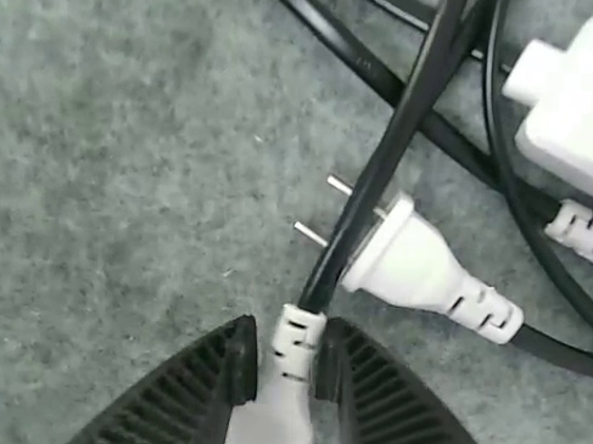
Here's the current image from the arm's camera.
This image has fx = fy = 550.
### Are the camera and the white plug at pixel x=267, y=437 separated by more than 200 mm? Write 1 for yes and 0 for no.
0

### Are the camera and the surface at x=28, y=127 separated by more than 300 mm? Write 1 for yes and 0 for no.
0

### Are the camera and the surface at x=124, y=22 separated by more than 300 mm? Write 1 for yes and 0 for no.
0

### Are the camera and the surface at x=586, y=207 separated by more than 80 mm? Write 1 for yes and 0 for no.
1

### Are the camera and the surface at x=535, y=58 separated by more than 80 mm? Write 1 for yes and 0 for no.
1

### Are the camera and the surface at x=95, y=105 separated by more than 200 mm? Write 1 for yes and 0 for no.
0

